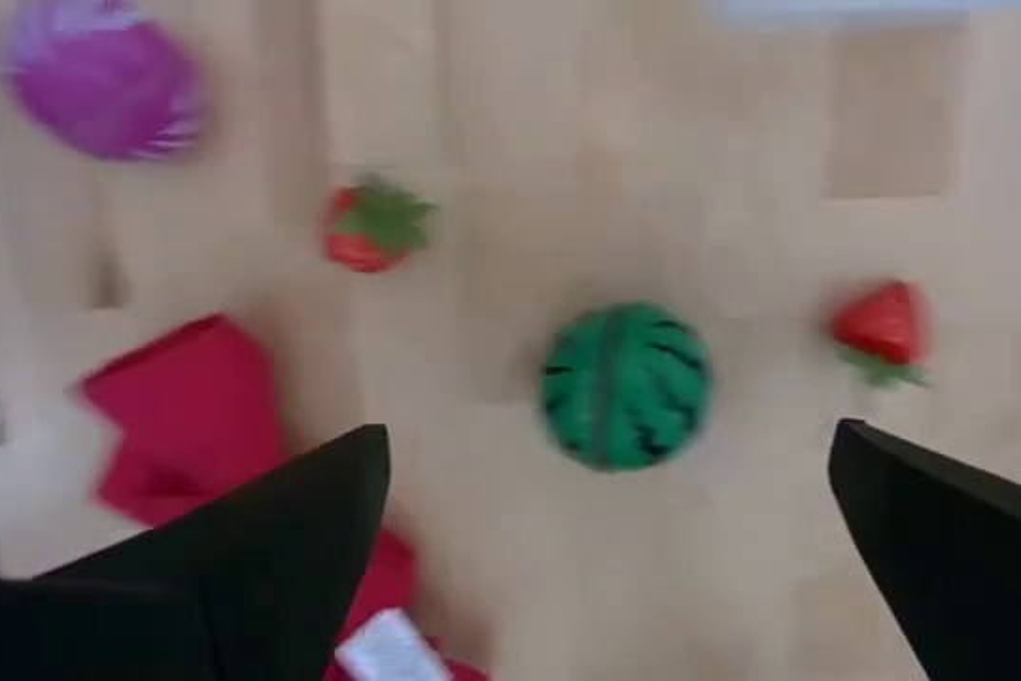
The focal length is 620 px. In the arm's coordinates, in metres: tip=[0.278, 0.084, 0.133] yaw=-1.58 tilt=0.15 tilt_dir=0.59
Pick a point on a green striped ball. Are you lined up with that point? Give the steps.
Green striped ball: at (624, 384)
Going straight down, the gripper lands at: (606, 331)
Gap right in the image ~ 0.006 m
Gap up in the image ~ -0.016 m
Image right, in the arm's axes = (cos(yaw), sin(yaw)) = (cos(-1.58), sin(-1.58)) = (-0.009, -1.000)
Image up, in the arm's axes = (-sin(yaw), cos(yaw)) = (1.000, -0.009)
Move = gap right * image right + gap up * image up = 0.006 * (-0.009, -1.000) + (-0.016) * (1.000, -0.009) = (-0.016, -0.006) m
New position = tip + move = (0.278, 0.084) + (-0.016, -0.006) = (0.262, 0.078) m
Length of the move = sqrt((-0.016)**2 + (-0.006)**2) = 0.017 m
Lined up (within 0.02 m)? 0.017 < 0.02, so yes
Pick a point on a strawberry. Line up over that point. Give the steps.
Strawberry: at (882, 324)
Going straight down, the gripper lands at: (606, 331)
Gap right in the image ~ 0.100 m
Gap up in the image ~ -0.001 m
Image right, in the arm's axes = (cos(yaw), sin(yaw)) = (cos(-1.58), sin(-1.58)) = (-0.009, -1.000)
Image up, in the arm's axes = (-sin(yaw), cos(yaw)) = (1.000, -0.009)
Move = gap right * image right + gap up * image up = 0.100 * (-0.009, -1.000) + (-0.001) * (1.000, -0.009) = (-0.002, -0.100) m
New position = tip + move = (0.278, 0.084) + (-0.002, -0.100) = (0.276, -0.016) m
Length of the move = sqrt((-0.002)**2 + (-0.100)**2) = 0.100 m
Lined up before the move (within 0.02 m)? 0.100 >= 0.02, so no
